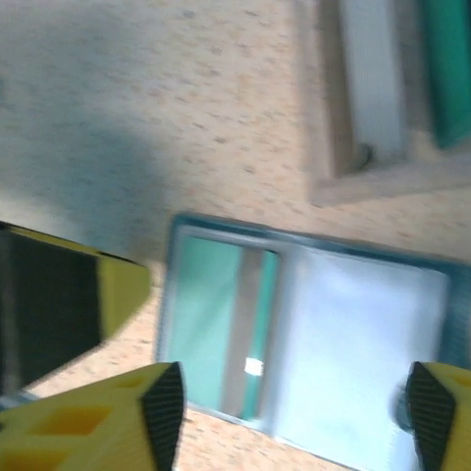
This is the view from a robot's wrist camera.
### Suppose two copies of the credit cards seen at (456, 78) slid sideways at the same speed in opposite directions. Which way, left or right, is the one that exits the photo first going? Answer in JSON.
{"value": "right"}

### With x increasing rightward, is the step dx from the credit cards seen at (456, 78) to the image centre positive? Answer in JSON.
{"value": "no"}

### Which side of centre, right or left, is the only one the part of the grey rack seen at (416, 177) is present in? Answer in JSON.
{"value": "right"}

